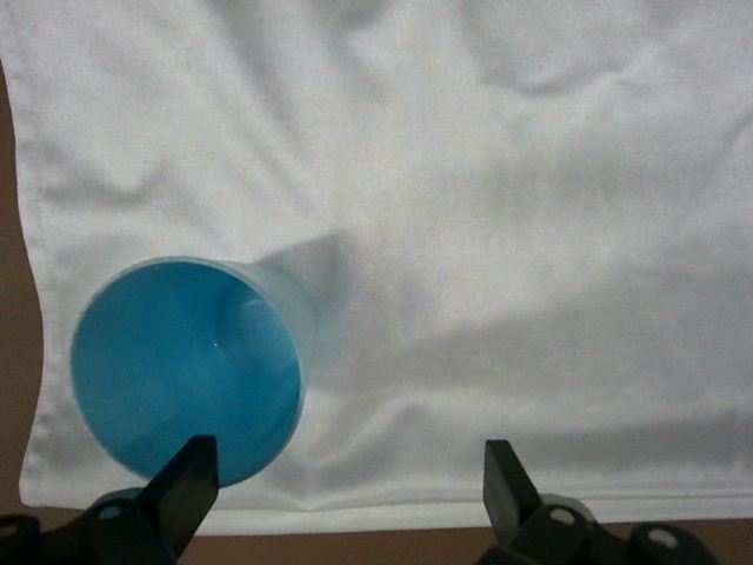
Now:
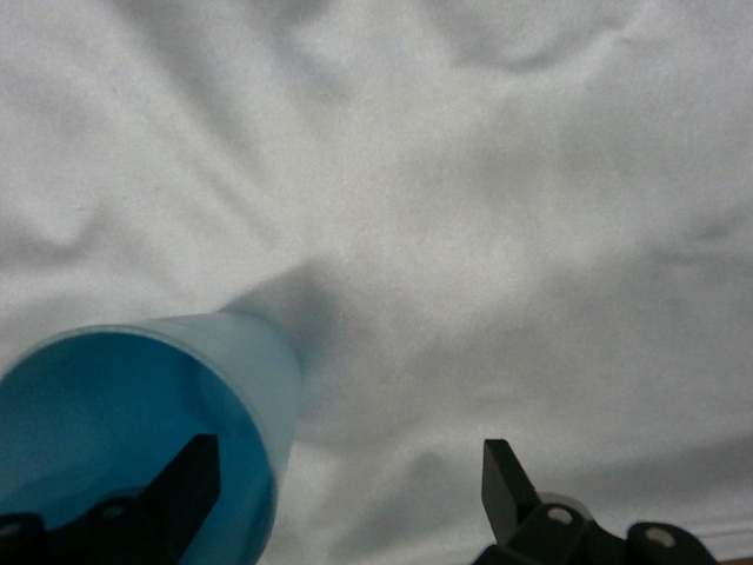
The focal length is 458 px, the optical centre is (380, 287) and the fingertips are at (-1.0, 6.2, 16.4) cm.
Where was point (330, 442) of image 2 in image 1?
[333, 386]
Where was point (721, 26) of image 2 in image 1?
[703, 81]
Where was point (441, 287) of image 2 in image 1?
[443, 268]
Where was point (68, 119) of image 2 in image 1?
[145, 84]
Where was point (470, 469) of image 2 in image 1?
[447, 424]
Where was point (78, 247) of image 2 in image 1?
[139, 195]
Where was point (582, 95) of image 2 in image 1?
[582, 123]
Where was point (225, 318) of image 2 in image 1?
[259, 271]
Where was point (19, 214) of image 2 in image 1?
[91, 160]
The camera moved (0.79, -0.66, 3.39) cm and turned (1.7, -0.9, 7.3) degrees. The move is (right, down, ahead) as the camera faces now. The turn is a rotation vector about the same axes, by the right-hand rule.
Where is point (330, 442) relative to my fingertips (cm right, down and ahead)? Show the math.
Same point in image 1: (333, 386)
Lens distortion: small
Without the rotation = (333, 386) rotated by (-1.7, 0.9, -7.3) degrees = (354, 405)
Disparity in y = 405 - 442 = -37 px
Pixels from centre = 405 - 287 = 118 px
Depth = (focal length · move down - pixels from centre · move ahead) / disparity = (458 · (-0.66) - 118 · 3.39) / (-37) = (-302.28 - 400.02) / (-37) = -702.3 / (-37) = 19.0 cm
Right of the camera = (x - centre x) · depth / focal length = (330 - 380) · 19.0 / 458 = -2.1 cm
Down from the camera = (y - centre y) · depth / focal length = (442 - 287) · 19.0 / 458 = 6.4 cm
Offset = (right, down, depth) - fingertips = (-2.1, 6.4, 19.0) - (-1.0, 6.2, 16.4) = (-1.1, 0.2, 2.6) cm
Between the fingers? no
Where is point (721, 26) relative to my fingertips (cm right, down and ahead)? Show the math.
Same point in image 1: (703, 81)
Lens distortion: small
Without the rotation = (703, 81) rotated by (-1.7, 0.9, -7.3) degrees = (681, 56)
Disparity in x = 681 - 721 = -40 px
Pixels from centre = 681 - 380 = 301 px
Depth = (focal length · move right - pixels from centre · move ahead) / disparity = (458 · 0.79 - 301 · 3.39) / (-40) = (361.82 - 1020.39) / (-40) = -658.57 / (-40) = 16.5 cm
Right of the camera = (x - centre x) · depth / focal length = (721 - 380) · 16.5 / 458 = 12.3 cm
Down from the camera = (y - centre y) · depth / focal length = (26 - 287) · 16.5 / 458 = -9.4 cm
Offset = (right, down, depth) - fingertips = (12.3, -9.4, 16.5) - (-1.0, 6.2, 16.4) = (13.3, -15.6, 0.1) cm
Between the fingers? no
